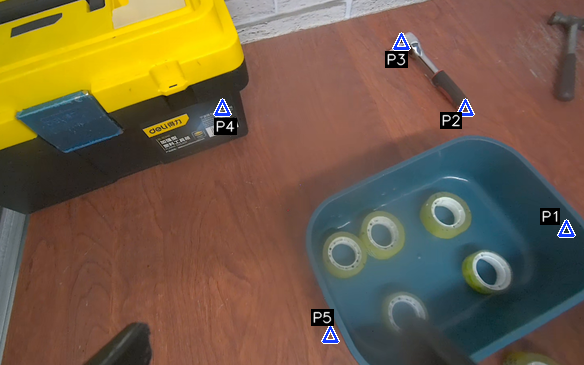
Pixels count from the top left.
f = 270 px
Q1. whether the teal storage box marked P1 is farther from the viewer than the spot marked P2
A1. no

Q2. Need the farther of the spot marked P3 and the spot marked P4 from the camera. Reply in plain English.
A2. Probably the spot marked P3.

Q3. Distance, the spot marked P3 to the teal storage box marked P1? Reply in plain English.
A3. Roughly 32.1 centimetres in a straight line.

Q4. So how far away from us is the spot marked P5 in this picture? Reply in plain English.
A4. The camera is 29.5 centimetres from the spot marked P5.

